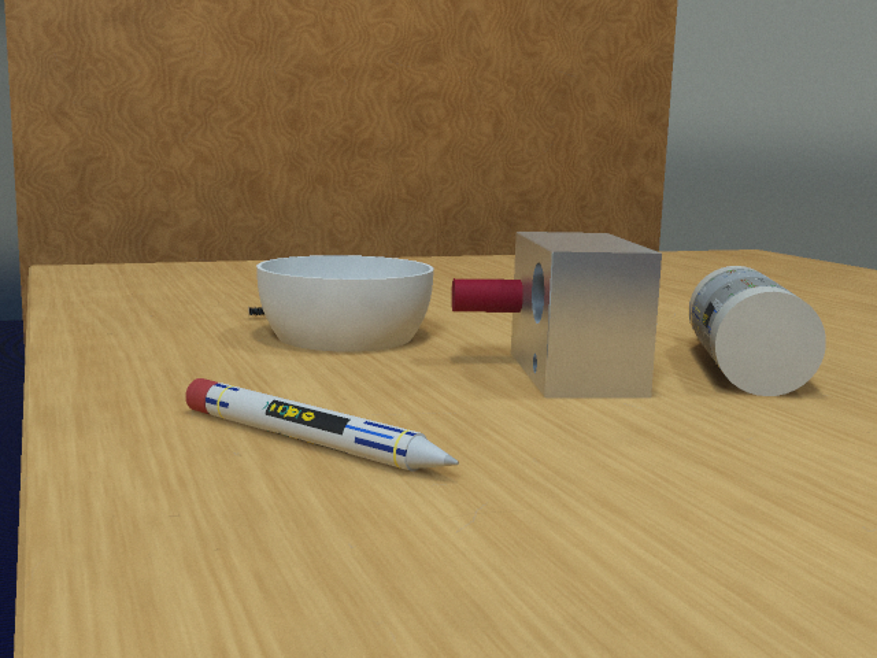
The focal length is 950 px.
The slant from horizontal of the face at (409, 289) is 87°.
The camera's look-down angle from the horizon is 11°.
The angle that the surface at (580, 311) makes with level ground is 90°.
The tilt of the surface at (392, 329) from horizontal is 66°.
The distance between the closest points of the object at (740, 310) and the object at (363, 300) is 135 millimeters.
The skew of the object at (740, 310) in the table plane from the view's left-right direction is 83°.
